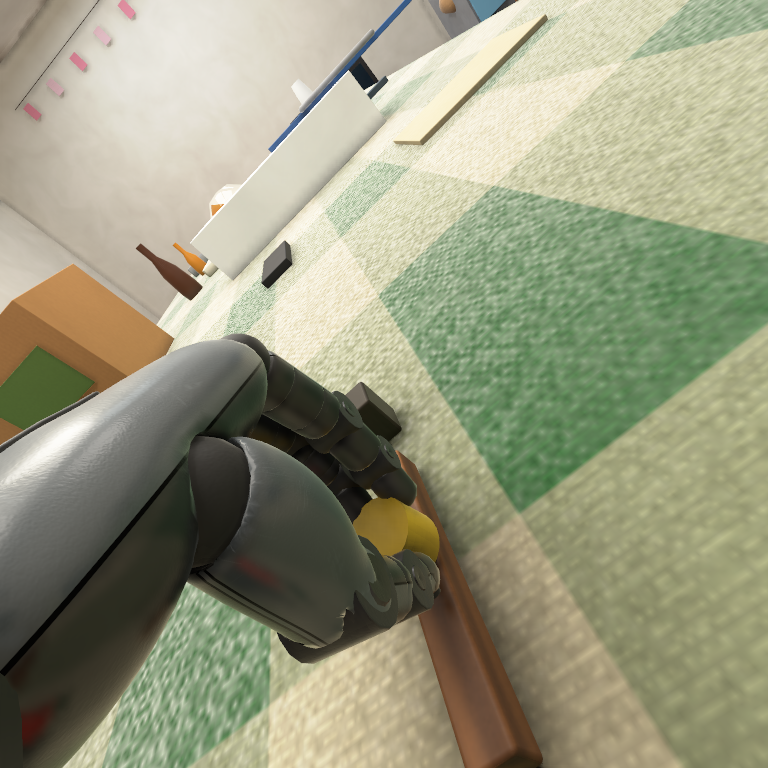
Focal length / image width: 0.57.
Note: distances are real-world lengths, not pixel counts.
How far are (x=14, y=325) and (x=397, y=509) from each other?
1.19 meters

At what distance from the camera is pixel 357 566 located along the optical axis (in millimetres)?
101

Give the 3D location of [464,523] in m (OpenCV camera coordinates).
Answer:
(0.037, 0.064, 0.208)

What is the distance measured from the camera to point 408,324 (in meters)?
0.37

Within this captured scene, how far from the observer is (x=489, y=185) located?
443mm

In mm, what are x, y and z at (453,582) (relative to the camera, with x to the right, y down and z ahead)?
(27, 76, 174)

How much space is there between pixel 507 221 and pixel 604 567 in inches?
11.42

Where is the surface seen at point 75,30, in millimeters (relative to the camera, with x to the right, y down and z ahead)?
(-2824, -3236, 4140)

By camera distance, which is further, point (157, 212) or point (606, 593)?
point (157, 212)

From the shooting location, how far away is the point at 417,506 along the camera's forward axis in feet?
0.68

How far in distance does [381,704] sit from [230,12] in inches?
225.22

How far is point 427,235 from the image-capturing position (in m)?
0.47

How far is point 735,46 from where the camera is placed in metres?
0.30

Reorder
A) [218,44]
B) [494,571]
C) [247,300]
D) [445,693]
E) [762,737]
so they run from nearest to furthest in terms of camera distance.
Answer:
[762,737] → [445,693] → [494,571] → [247,300] → [218,44]

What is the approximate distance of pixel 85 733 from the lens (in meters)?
0.06

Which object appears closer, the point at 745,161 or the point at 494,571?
the point at 494,571

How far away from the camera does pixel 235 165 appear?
4.91 metres

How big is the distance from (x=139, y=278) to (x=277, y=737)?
5925 mm

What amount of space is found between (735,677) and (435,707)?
0.10 meters

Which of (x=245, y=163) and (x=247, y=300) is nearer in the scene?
(x=247, y=300)

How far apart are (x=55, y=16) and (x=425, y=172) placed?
18.034 feet

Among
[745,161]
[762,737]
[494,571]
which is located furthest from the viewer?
[745,161]

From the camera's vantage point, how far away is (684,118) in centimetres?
29.0
